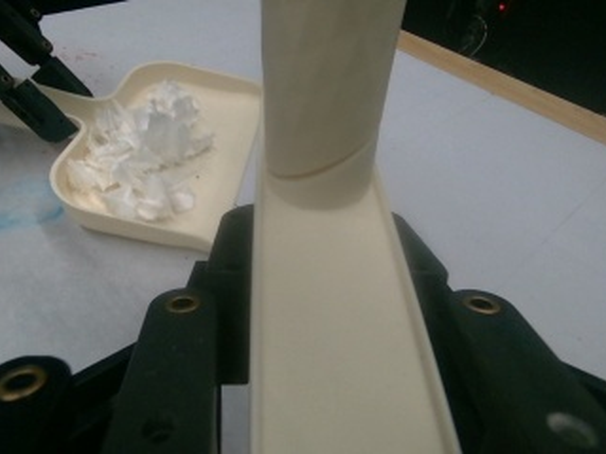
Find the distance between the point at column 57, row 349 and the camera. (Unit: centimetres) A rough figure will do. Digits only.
18
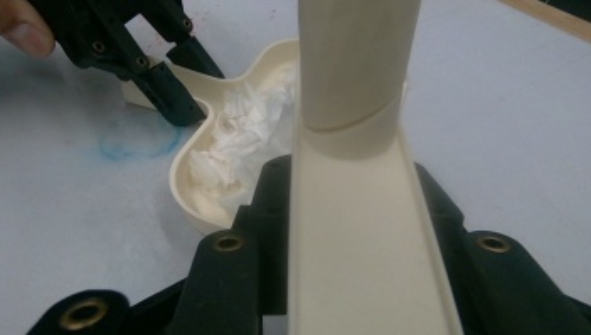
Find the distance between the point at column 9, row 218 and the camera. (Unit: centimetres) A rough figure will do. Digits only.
19
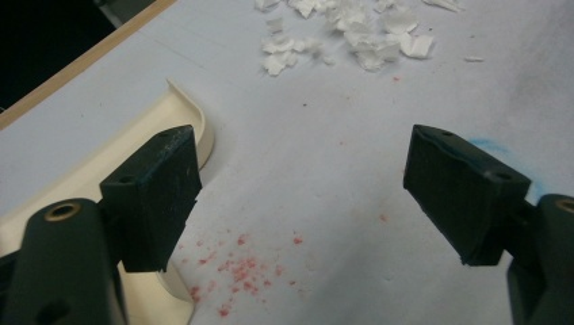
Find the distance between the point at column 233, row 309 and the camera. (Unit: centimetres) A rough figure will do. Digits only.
15
